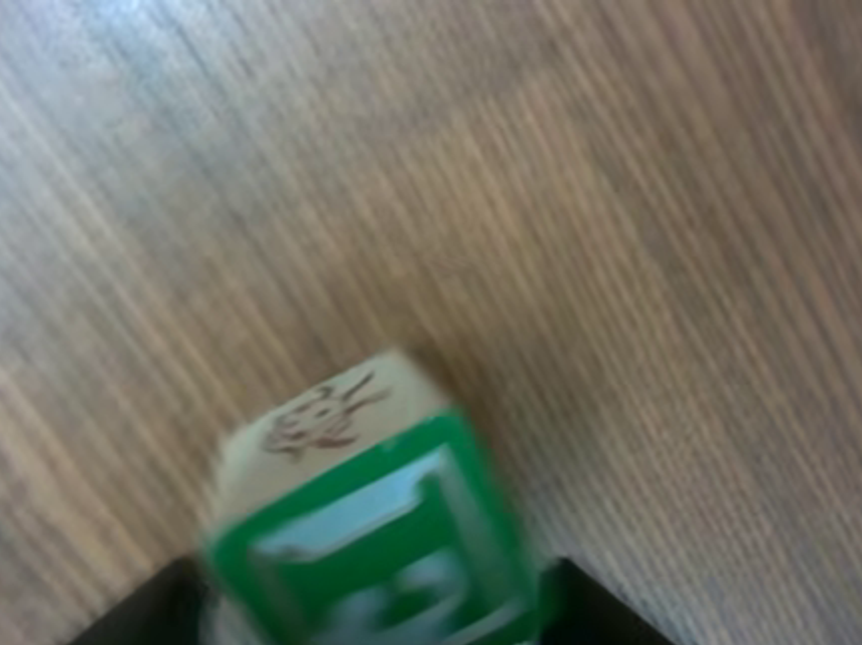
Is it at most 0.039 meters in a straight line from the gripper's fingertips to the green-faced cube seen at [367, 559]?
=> Yep
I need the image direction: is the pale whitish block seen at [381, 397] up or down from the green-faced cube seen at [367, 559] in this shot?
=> Up
